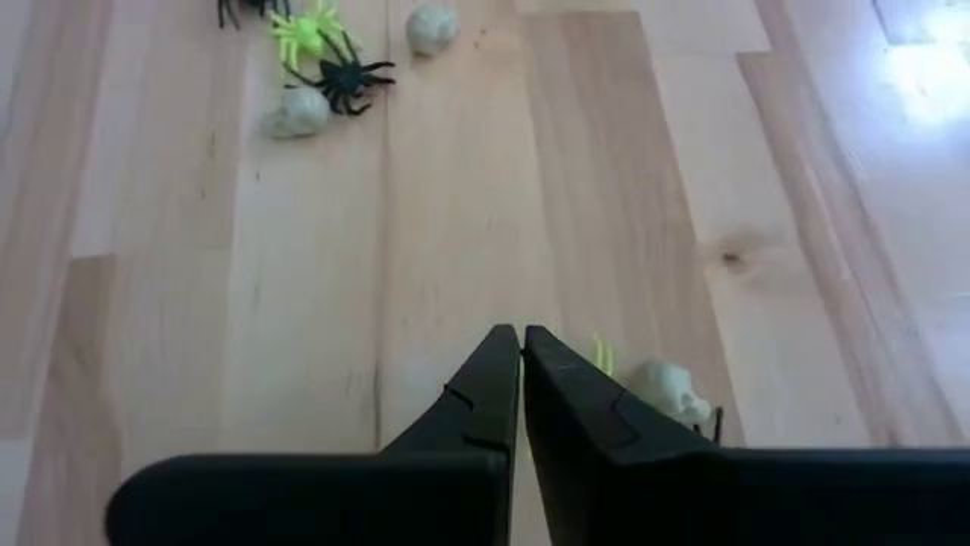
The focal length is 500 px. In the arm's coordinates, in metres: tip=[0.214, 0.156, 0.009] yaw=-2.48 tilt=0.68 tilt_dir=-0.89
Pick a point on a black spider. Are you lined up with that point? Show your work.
Black spider: pixel (350, 76)
Spot straight below the gripper: (522, 367)
Error right in the picture: about -0.052 m
Error up in the picture: about 0.089 m
Picture right, in the arm's axes = (cos(yaw), sin(yaw)) = (cos(-2.48), sin(-2.48)) = (-0.789, -0.614)
Picture up, in the arm's axes = (-sin(yaw), cos(yaw)) = (0.614, -0.789)
Move = error right * picture right + error up * picture up = -0.052 * (-0.789, -0.614) + 0.089 * (0.614, -0.789) = (0.096, -0.038) m
New position = tip + move = (0.214, 0.156) + (0.096, -0.038) = (0.310, 0.118) m
Length of the move = sqrt(0.096^2 + (-0.038)^2) = 0.103 m
Lined up (within 0.02 m)? 0.103 >= 0.02, so no
